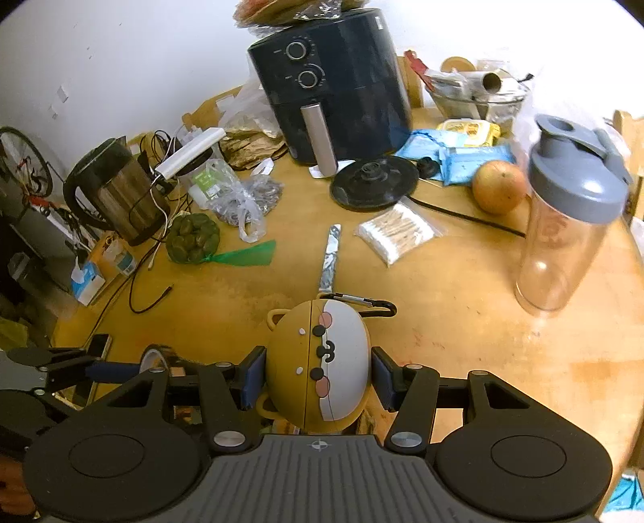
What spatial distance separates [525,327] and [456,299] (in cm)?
8.7

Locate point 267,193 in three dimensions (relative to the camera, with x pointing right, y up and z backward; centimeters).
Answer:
(-8.3, 15.5, -53.6)

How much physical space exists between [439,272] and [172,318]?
40.3cm

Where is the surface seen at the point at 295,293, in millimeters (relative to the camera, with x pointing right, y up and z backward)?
(-23, -20, -387)

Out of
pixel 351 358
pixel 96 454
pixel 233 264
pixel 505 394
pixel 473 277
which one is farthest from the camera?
pixel 233 264

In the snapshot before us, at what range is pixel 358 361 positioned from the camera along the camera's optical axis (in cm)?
11.4

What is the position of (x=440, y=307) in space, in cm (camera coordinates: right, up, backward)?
(13.8, -3.2, -30.8)

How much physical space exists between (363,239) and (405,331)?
0.145 m

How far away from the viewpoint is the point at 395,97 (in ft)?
1.422

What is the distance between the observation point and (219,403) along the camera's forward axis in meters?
0.071

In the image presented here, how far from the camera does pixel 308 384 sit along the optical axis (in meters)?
0.108

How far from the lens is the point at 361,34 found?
344mm

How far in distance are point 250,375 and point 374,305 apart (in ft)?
0.809

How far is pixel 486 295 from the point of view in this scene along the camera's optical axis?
0.981ft

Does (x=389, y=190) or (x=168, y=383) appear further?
(x=389, y=190)

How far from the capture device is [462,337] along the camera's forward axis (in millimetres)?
282

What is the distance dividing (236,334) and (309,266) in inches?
5.29

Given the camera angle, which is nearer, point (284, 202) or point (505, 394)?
point (505, 394)

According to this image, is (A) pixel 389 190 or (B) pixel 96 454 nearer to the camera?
(B) pixel 96 454

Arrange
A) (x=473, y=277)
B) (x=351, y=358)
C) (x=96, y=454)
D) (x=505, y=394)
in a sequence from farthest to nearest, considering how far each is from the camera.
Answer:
(x=473, y=277) → (x=351, y=358) → (x=505, y=394) → (x=96, y=454)

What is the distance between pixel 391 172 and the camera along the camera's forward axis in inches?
17.72

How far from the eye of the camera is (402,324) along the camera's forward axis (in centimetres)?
31.1

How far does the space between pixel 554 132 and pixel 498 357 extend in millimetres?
218
